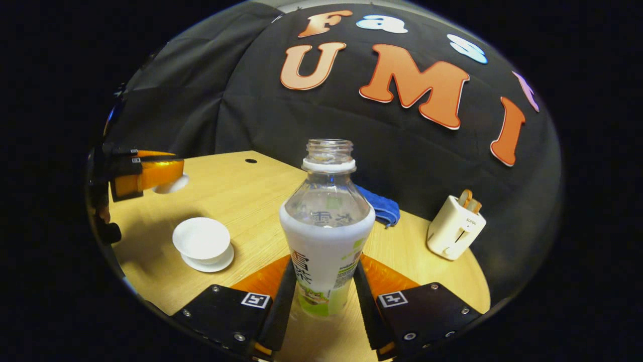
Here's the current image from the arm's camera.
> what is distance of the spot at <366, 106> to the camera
Roughly 0.462 m from the viewpoint.
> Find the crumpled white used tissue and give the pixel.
I'd need a view that shows the crumpled white used tissue, and this one doesn't.
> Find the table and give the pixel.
<241, 196>
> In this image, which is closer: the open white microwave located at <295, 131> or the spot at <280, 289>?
I can't tell, because I don't see any open white microwave.
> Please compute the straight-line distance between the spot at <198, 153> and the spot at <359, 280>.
Looks like 0.895 m.
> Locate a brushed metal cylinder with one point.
The camera can't see the brushed metal cylinder from here.
